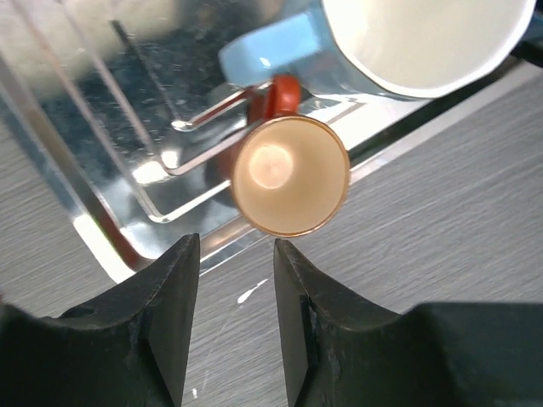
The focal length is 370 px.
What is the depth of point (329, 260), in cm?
26.5
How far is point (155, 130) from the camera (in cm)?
23.5
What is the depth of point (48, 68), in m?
0.222
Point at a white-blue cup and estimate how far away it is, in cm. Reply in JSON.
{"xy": [325, 53], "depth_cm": 13.8}
